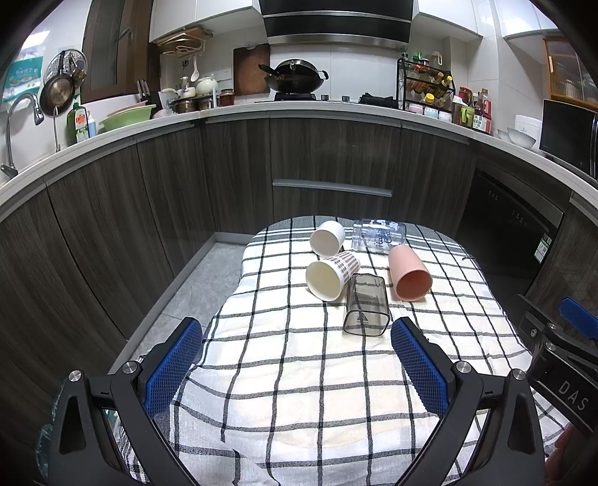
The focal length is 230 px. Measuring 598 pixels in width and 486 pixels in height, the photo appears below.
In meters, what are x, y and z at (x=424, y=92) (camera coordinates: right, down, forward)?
(0.800, -1.001, 1.001)

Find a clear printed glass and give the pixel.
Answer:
(379,235)

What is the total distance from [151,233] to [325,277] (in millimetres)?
795

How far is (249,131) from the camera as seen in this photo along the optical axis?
980 millimetres

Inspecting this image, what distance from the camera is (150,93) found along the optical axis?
3.221ft

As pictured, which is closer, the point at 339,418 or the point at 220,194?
the point at 339,418

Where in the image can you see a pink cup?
(409, 274)

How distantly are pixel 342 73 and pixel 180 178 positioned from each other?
1.204 metres

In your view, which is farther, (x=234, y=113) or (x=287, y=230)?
(x=234, y=113)

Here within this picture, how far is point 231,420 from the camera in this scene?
219mm

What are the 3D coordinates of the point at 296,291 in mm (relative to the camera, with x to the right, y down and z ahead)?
(0, 70, 416)

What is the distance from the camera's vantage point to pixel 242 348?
1.023ft

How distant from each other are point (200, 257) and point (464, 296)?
4.121 ft

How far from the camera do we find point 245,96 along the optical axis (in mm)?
1331

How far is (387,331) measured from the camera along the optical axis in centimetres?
33.7

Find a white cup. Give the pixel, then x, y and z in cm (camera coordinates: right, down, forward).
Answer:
[327,237], at (6.5, -3.3, 47.7)

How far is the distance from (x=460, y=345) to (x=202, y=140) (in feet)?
4.316

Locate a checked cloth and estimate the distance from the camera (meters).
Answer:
[299, 374], 0.282 meters

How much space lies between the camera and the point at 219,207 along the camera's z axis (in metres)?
1.264

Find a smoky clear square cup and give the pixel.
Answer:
(365, 310)

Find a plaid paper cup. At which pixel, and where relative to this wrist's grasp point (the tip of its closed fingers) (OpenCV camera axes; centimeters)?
(331, 274), offset (5.8, 0.1, 24.0)

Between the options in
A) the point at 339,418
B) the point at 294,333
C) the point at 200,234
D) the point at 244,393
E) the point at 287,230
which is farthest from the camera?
the point at 200,234

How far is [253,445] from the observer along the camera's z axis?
0.194 metres
